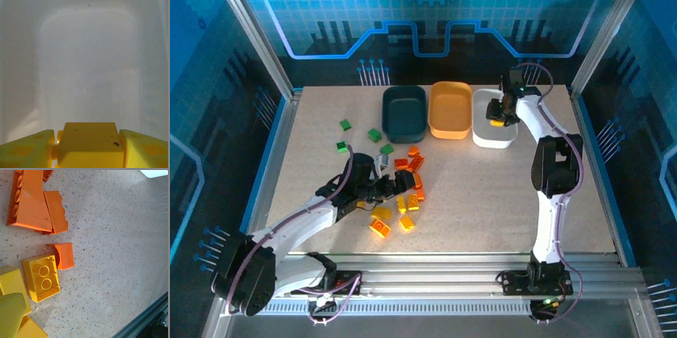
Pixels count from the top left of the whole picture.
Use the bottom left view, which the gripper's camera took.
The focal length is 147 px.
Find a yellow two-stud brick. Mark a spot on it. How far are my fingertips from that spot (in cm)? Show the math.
Where the fingertips would meet: pixel (96, 301), depth: about 9.3 cm
Yellow two-stud brick: pixel (41, 277), depth: about 16.7 cm
Forward = object depth - fingertip depth = 16.7 - 9.3 = 7.4 cm
Right of the fingertips: about -6.2 cm
Down from the fingertips: about 0.1 cm
Straight-line distance = sqrt(forward^2 + right^2 + down^2) = sqrt(7.4^2 + (-6.2)^2 + 0.1^2) = 9.7 cm
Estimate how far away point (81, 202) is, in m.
0.24
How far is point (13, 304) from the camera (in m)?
0.08
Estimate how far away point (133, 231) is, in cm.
36.5
